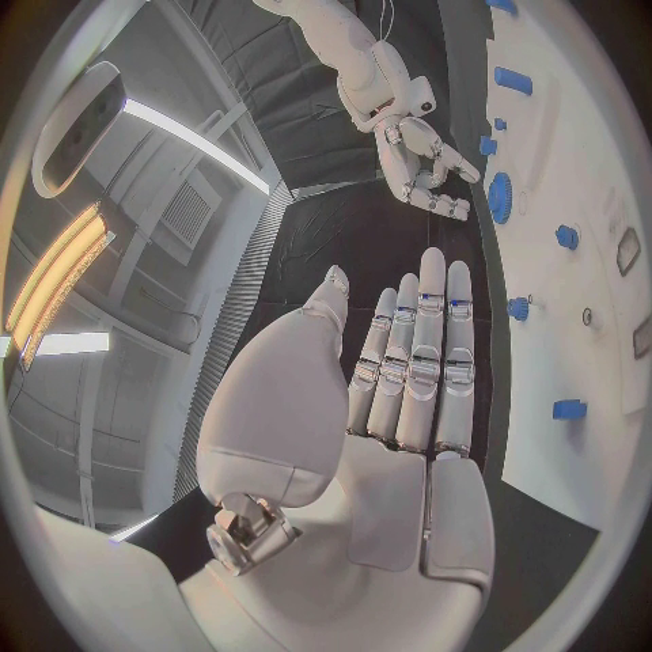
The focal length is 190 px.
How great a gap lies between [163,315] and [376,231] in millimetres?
2113

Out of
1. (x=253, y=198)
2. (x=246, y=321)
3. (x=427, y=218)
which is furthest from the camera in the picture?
(x=253, y=198)

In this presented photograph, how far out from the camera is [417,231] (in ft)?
2.713

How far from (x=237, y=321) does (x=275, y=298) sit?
404 millimetres

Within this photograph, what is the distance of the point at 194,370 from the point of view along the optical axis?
1.360 metres

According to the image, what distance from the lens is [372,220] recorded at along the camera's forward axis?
0.981 metres

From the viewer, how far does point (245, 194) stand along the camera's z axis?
2.073m

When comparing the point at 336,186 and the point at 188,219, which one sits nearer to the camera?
the point at 336,186

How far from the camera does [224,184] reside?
189.1 centimetres

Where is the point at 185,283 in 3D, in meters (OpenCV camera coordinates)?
(-1.606, -0.399, 1.674)

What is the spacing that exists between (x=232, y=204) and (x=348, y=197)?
68.75 inches

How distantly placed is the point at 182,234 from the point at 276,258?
1.290 meters

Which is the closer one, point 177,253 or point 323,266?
point 323,266

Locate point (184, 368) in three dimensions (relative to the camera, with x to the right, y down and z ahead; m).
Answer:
(-1.381, 0.312, 1.422)

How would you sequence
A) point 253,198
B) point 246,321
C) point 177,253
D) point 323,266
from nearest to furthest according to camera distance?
point 323,266
point 246,321
point 177,253
point 253,198

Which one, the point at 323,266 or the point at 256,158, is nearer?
the point at 323,266

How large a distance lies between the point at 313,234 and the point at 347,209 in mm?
262

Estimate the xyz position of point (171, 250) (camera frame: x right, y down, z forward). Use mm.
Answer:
(-1674, -657, 1481)

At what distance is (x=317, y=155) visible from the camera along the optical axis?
108.2 centimetres

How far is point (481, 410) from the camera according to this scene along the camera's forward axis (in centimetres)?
51.7

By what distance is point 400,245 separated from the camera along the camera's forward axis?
0.851 m

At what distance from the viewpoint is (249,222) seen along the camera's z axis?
71.64 inches

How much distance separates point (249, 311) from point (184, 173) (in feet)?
4.642
